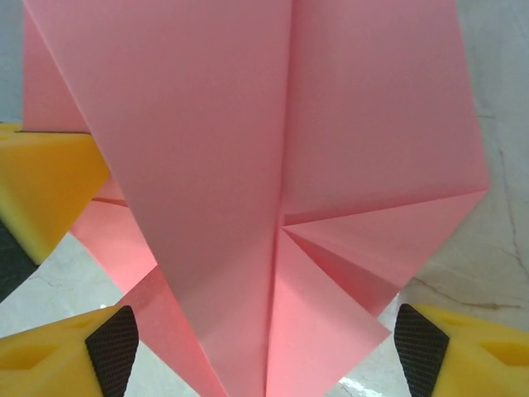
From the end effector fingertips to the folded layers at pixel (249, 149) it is 2 in.
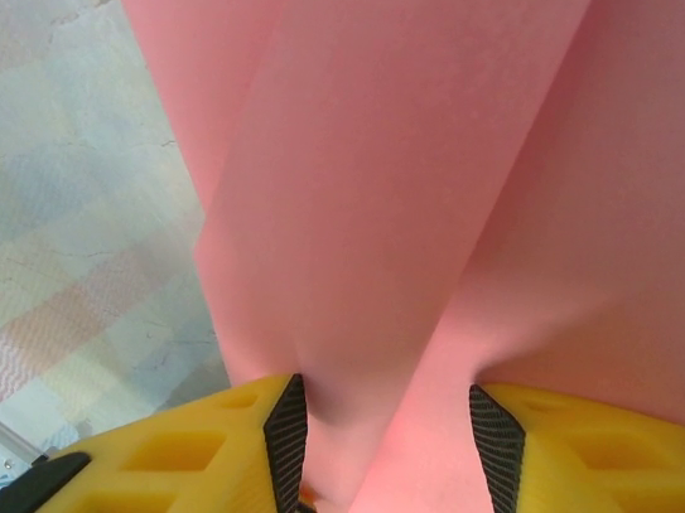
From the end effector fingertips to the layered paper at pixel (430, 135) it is 2 in.
